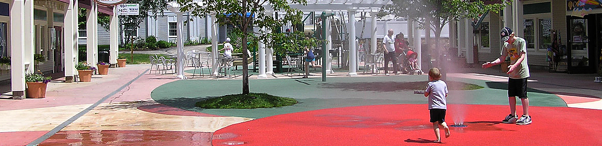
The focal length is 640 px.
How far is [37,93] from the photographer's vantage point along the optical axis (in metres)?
14.4

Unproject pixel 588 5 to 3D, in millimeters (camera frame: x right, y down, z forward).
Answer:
(7307, -1698, 16328)

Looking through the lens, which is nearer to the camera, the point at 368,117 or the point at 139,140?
the point at 139,140

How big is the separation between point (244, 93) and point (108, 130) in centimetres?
398

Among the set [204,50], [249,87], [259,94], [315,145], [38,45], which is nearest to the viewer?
[315,145]

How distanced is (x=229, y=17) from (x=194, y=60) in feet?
41.1

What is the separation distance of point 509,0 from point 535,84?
258cm

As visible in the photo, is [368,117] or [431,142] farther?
[368,117]

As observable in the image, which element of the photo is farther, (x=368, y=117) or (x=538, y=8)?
(x=538, y=8)

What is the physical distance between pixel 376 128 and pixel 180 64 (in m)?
13.1

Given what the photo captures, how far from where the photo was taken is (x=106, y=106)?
12.8 meters

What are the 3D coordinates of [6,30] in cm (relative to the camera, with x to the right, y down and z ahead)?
(-854, -123, 1869)

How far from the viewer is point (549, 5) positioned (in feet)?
75.5

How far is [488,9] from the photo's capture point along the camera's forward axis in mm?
15922

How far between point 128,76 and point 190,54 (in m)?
7.28

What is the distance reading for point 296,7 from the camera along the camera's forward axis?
71.7ft

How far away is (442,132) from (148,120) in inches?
189

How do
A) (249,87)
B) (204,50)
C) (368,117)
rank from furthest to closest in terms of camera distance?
(204,50) → (249,87) → (368,117)

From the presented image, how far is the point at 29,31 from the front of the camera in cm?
1473

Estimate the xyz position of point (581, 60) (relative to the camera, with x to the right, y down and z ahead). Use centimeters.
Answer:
(896, -39, 2053)

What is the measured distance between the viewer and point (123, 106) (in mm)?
12906

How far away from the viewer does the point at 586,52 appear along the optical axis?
20953 mm

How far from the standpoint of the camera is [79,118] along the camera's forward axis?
10.8 metres
